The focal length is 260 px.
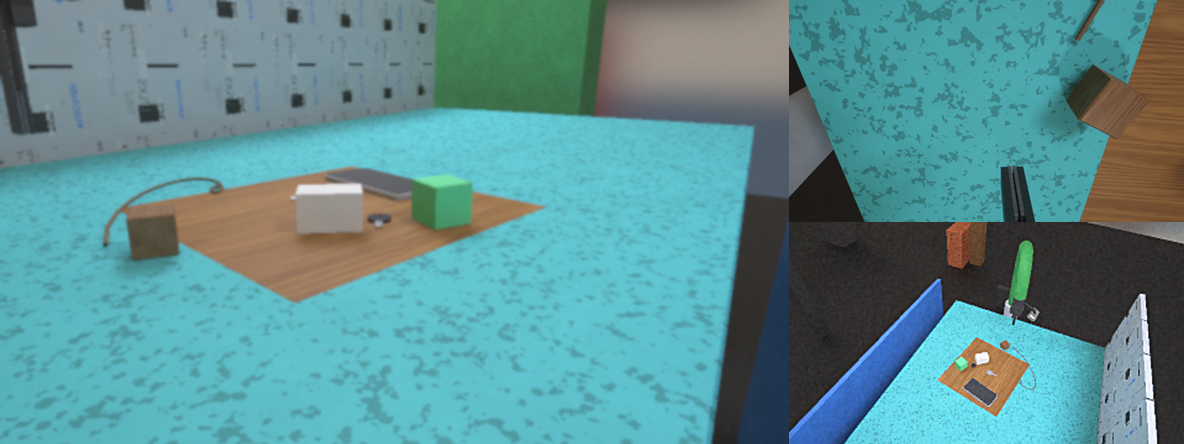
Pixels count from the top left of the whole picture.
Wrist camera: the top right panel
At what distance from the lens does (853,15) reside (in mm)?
186

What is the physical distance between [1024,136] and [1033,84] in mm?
50

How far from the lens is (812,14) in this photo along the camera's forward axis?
0.612ft

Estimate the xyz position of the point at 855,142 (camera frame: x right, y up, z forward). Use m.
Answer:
(-0.119, -0.029, 0.235)

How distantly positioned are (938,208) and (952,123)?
10.5 centimetres

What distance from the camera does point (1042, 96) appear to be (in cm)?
21.2

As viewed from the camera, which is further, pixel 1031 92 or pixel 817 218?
pixel 817 218

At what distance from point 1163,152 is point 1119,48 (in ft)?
0.366

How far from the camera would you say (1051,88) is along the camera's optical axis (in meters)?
0.209

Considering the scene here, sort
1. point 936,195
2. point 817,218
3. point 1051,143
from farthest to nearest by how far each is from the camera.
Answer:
point 817,218, point 936,195, point 1051,143

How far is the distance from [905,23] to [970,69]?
0.057 meters

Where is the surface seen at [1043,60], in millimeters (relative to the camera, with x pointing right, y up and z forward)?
(44, 39, 199)

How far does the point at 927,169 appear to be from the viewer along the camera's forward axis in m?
0.248

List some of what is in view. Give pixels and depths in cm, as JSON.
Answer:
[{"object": "block", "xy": [1106, 103], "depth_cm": 17.6}]

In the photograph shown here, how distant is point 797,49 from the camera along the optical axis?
0.198 meters

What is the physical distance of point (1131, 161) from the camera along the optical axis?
0.240m

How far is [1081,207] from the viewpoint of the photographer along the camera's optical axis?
0.268 meters
